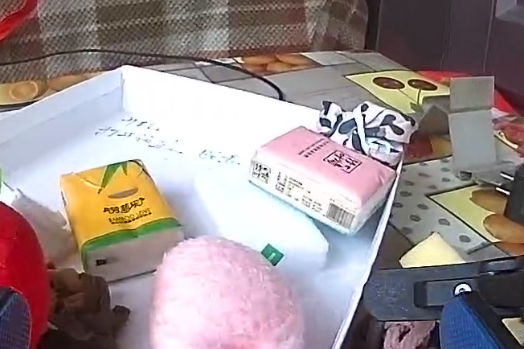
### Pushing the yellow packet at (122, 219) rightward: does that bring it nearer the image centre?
Yes.

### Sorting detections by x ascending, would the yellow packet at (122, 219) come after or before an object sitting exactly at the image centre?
Before.

